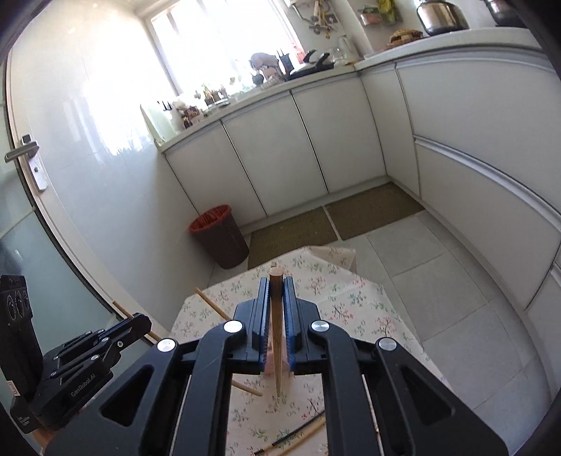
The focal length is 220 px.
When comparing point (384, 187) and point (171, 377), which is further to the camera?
point (384, 187)

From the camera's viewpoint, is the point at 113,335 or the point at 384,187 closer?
the point at 113,335

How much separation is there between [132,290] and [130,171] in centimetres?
53.8

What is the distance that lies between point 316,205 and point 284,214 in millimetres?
210

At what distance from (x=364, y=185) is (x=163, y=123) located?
1355mm

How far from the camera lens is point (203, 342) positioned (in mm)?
70

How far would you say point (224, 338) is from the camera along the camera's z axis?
2.82 inches

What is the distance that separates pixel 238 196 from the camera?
50.32 inches

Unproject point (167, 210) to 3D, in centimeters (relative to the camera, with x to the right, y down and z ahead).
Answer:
(-56.9, -11.1, 101.8)

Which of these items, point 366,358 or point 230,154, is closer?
point 366,358

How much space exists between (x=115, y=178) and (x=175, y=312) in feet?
2.084

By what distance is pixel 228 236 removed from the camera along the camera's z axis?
1.127 metres

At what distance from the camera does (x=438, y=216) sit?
2.669 ft

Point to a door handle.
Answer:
[25,146]

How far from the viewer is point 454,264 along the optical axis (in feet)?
2.050

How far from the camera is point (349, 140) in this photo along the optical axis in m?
1.099

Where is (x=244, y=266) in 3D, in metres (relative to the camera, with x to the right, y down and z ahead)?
(-0.177, 0.192, 1.176)

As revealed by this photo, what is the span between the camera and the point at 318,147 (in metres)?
1.125
